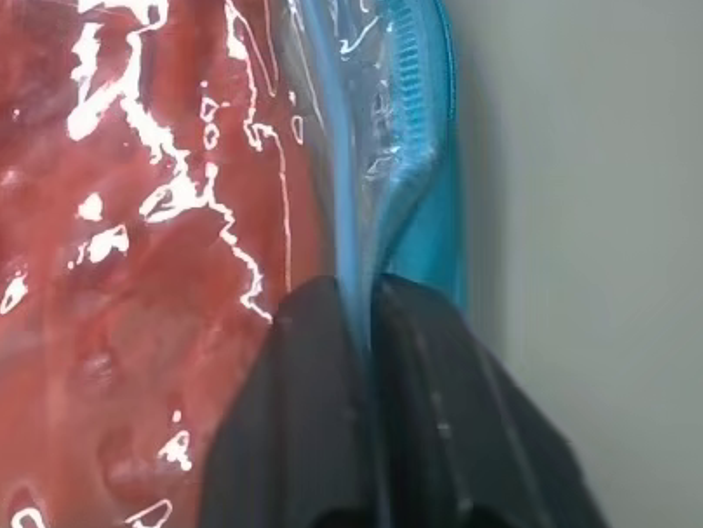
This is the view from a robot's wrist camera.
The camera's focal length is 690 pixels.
Which one's further back, the surface at (53, 112) or the surface at (136, 500)? surface at (53, 112)
Which of the surface at (589, 131) and the surface at (174, 291) is the camera farther from? surface at (589, 131)
For the log: distance between the surface at (174, 291) and the surface at (53, 112) (cm)? Round it. 6
In this picture, how far from the camera is the surface at (11, 500) (cm)? Round it. 12
How far into the scene is the surface at (561, 54), counting from the camera (cm)? Round it. 15
